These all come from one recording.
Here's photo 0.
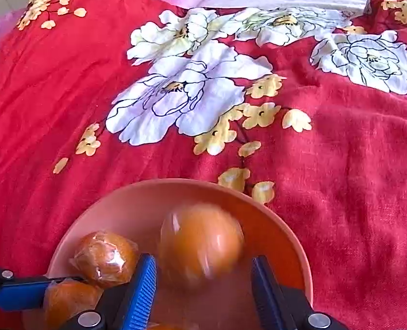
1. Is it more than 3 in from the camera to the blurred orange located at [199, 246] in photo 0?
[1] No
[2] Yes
[2]
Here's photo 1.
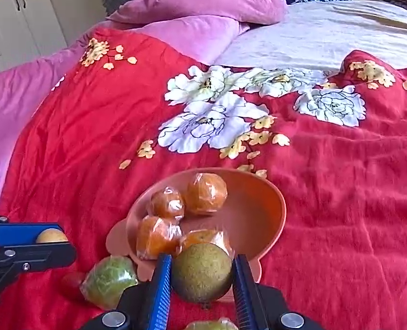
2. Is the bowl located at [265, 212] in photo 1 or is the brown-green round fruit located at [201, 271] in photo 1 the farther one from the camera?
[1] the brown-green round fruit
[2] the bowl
[2]
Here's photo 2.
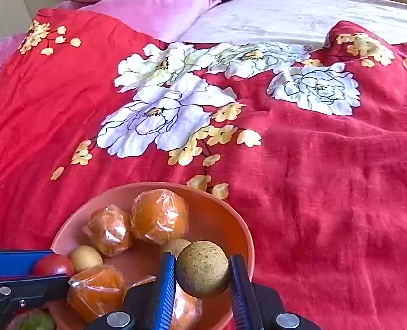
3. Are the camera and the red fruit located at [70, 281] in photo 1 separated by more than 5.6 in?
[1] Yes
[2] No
[1]
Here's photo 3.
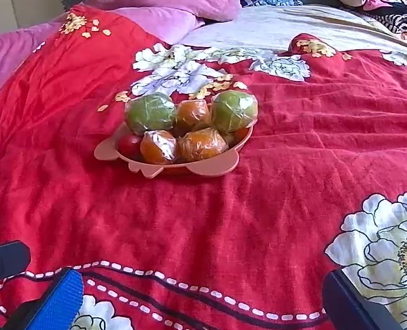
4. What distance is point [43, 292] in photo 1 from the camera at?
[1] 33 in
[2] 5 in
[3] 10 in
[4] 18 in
[3]
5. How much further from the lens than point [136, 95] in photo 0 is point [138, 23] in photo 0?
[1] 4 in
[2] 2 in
[1]
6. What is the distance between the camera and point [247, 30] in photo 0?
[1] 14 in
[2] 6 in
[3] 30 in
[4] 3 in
[1]
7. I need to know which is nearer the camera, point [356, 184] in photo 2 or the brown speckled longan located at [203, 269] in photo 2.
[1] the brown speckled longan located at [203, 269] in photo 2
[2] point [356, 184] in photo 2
[1]
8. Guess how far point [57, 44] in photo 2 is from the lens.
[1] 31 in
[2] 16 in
[2]
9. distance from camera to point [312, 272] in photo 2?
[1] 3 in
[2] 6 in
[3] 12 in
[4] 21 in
[2]
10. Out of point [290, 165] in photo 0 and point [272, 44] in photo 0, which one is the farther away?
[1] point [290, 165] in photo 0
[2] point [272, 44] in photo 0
[2]
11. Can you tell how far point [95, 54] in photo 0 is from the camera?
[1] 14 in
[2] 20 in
[1]
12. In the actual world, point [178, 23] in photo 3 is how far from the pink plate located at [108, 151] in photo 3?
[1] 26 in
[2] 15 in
[1]
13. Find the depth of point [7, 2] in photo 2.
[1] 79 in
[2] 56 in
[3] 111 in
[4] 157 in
[1]
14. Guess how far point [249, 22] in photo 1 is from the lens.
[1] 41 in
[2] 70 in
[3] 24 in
[1]
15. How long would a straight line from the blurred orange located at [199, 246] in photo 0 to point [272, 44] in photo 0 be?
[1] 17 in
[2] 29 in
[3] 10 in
[3]
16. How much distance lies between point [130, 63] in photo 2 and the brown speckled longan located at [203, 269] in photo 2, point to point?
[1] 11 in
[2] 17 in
[2]
